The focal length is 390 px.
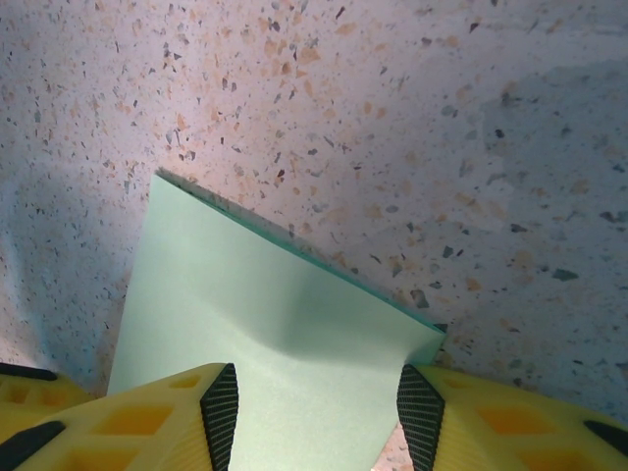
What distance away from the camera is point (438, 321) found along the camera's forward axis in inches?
3.35

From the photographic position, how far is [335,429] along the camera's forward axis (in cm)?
10.7

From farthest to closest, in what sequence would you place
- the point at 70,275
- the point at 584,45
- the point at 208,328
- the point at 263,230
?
the point at 70,275
the point at 208,328
the point at 263,230
the point at 584,45

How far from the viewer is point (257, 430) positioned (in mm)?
123

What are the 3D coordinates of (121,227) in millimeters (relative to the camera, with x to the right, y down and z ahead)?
(-68, -4, 134)

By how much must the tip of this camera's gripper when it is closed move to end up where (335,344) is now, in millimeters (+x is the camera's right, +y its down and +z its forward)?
(4, -7, 7)

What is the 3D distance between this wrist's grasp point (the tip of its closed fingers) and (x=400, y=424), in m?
0.023

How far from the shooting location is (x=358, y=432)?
10.3 cm

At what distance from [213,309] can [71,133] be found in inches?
3.29

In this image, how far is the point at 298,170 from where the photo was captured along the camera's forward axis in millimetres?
94

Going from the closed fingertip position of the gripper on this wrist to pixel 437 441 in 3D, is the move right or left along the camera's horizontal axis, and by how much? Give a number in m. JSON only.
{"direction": "right", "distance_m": 0.021}

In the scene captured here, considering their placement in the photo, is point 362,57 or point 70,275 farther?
point 70,275

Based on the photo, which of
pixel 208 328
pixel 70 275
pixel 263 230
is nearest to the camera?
pixel 263 230

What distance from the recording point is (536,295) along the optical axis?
74 mm

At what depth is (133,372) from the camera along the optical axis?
152 millimetres

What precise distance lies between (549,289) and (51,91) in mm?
167

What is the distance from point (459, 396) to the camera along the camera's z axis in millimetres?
70

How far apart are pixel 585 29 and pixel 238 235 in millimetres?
87

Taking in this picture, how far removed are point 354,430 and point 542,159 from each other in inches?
3.17

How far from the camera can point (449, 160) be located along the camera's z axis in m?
0.076

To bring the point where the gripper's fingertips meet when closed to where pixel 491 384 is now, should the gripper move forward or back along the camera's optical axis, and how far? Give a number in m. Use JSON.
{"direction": "back", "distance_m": 0.018}

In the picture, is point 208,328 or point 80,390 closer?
point 208,328

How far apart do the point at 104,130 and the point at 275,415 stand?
0.108m

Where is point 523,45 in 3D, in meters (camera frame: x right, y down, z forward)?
(0.036, -0.034, 0.066)

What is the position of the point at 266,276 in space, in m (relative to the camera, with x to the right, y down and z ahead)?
(-0.014, 0.010, 0.106)

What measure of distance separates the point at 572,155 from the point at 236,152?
7.5 centimetres

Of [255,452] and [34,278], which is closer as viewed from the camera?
[255,452]
